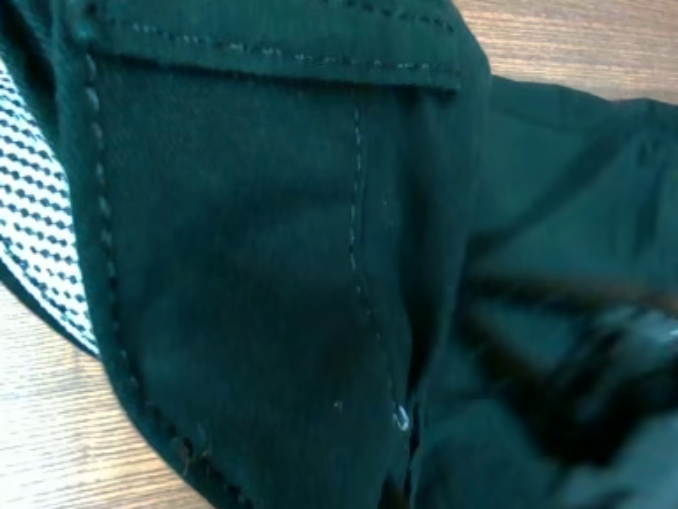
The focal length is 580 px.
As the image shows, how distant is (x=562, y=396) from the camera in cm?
19.8

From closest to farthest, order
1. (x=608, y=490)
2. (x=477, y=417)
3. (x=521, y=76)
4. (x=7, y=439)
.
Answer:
(x=608, y=490) < (x=7, y=439) < (x=477, y=417) < (x=521, y=76)

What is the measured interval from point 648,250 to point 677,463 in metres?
0.23

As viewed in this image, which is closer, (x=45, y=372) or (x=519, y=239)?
(x=45, y=372)

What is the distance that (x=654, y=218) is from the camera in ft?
1.24

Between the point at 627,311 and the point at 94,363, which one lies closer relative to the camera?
the point at 627,311

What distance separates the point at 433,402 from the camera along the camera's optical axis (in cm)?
30.8

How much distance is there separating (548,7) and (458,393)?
24.1 centimetres

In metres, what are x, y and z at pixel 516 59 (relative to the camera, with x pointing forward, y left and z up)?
(0.348, -0.106, 0.117)

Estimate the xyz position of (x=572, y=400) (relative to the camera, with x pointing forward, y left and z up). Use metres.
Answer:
(0.195, -0.079, -0.050)

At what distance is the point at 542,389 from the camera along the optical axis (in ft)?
0.67

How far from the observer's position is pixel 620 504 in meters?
0.18

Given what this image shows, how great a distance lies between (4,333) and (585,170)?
33.0 centimetres

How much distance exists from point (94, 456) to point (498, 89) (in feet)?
0.94

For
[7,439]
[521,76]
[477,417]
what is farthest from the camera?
[521,76]

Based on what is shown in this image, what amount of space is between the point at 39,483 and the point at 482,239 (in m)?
0.25

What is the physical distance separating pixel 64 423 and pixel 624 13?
0.41 meters

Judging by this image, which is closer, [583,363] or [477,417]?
[583,363]

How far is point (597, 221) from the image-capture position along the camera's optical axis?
36.0 cm

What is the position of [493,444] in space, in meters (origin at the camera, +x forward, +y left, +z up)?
(0.316, -0.085, -0.105)

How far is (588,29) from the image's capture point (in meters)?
0.37

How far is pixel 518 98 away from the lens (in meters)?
0.34

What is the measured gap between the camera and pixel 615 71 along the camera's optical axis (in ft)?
1.23
